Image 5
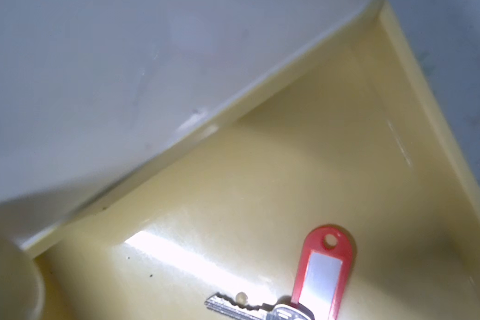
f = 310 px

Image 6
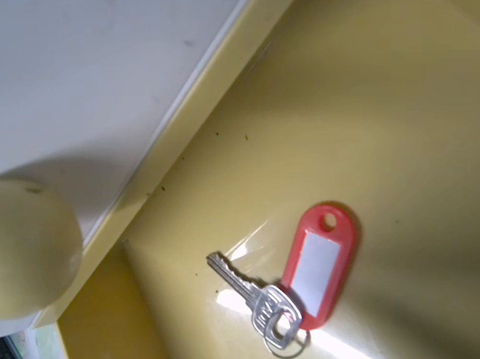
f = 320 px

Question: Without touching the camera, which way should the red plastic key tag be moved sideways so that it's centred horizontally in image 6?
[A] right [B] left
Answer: B

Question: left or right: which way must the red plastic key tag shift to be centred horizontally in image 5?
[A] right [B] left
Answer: B

